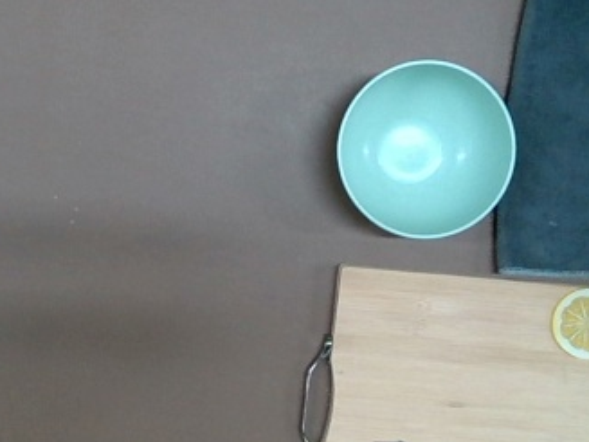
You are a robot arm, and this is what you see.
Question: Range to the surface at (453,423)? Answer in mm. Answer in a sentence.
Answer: Relative to the camera, the surface at (453,423) sits at a depth of 601 mm.

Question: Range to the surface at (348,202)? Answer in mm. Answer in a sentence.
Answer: Relative to the camera, the surface at (348,202) sits at a depth of 588 mm.

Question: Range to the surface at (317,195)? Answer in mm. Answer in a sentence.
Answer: Relative to the camera, the surface at (317,195) sits at a depth of 585 mm.

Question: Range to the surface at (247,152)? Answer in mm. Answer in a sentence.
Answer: Relative to the camera, the surface at (247,152) sits at a depth of 576 mm.

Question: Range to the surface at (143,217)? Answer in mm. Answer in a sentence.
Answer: Relative to the camera, the surface at (143,217) sits at a depth of 573 mm.

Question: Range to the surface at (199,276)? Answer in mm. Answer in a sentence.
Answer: Relative to the camera, the surface at (199,276) sits at a depth of 582 mm.

